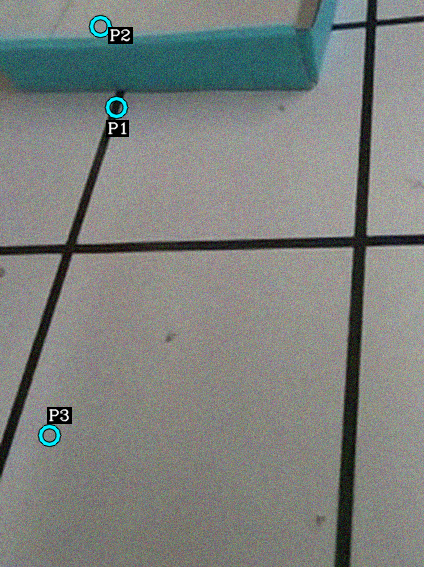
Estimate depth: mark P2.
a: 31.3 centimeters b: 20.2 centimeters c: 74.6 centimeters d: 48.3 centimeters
a
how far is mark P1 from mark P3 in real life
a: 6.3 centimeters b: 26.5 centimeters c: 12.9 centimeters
c
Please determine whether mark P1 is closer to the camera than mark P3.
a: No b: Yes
a
